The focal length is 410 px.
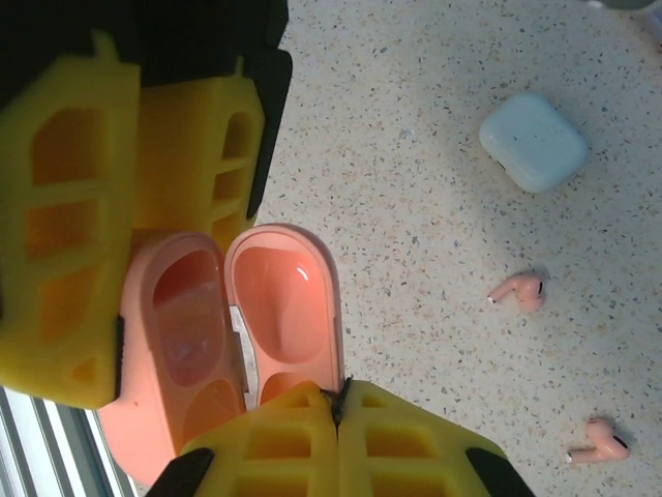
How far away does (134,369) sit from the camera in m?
0.072

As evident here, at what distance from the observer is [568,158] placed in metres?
0.234

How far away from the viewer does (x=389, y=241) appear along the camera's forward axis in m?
0.269

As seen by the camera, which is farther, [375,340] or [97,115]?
[375,340]

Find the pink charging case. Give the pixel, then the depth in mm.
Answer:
(186, 342), 77 mm

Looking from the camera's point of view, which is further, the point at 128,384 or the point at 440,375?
the point at 440,375

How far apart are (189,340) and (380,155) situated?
0.223m

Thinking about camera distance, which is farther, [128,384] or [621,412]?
[621,412]

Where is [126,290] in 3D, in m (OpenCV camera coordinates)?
(-0.035, 0.006, 0.068)

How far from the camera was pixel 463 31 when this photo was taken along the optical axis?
0.274 metres

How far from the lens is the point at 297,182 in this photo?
28.5cm

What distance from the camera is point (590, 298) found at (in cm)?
24.3

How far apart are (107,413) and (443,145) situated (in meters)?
0.246

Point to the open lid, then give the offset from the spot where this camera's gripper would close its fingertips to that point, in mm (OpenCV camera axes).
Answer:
[281, 305], offset (-12, -24, -10)

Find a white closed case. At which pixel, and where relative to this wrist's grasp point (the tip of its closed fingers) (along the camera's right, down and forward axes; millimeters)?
(534,141), offset (118, -100, 145)

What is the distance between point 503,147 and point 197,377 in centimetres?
22.7

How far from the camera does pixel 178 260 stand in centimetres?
7.9

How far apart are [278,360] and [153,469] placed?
3.2 centimetres

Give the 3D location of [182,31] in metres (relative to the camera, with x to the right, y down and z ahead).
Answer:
(-0.026, -0.038, 0.070)

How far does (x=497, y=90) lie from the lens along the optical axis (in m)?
0.265
